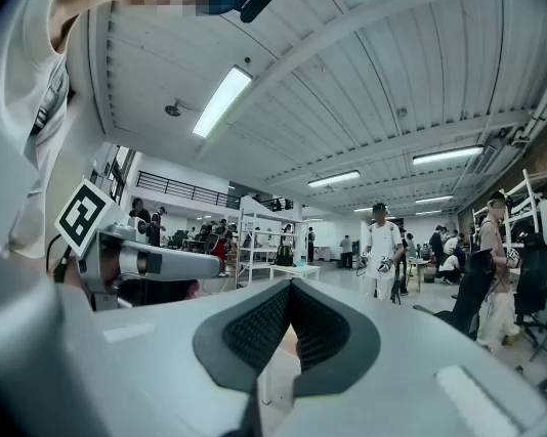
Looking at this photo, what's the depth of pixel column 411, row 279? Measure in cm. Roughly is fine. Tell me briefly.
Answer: The camera is separated from pixel column 411, row 279 by 331 cm.
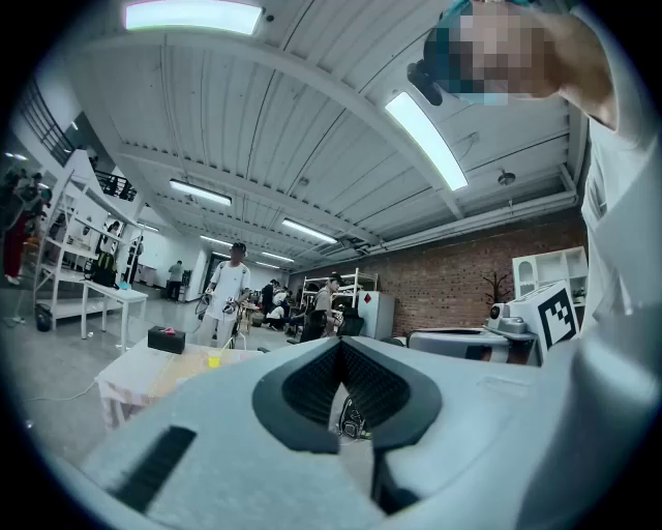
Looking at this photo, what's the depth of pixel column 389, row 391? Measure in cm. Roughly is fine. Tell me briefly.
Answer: The camera is separated from pixel column 389, row 391 by 6 cm.
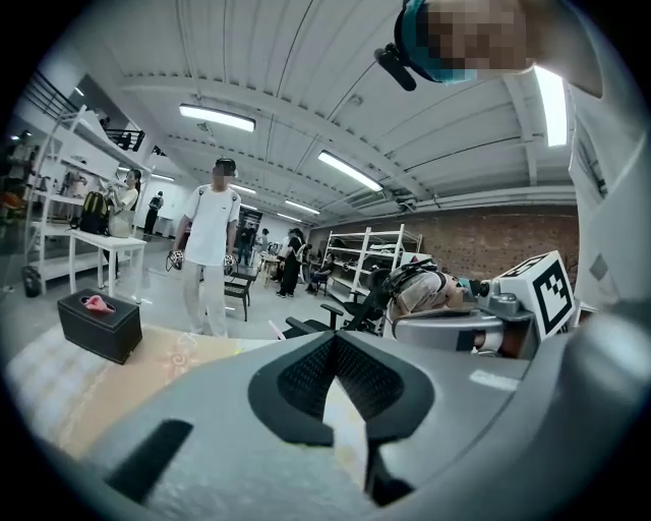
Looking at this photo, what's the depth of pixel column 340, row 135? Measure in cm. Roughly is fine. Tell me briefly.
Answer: The camera is separated from pixel column 340, row 135 by 180 cm.
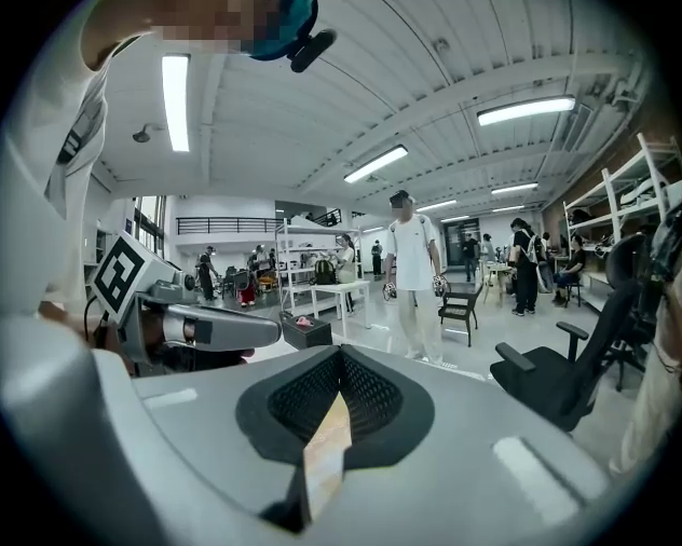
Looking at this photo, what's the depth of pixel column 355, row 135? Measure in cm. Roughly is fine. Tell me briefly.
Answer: The camera is separated from pixel column 355, row 135 by 194 cm.
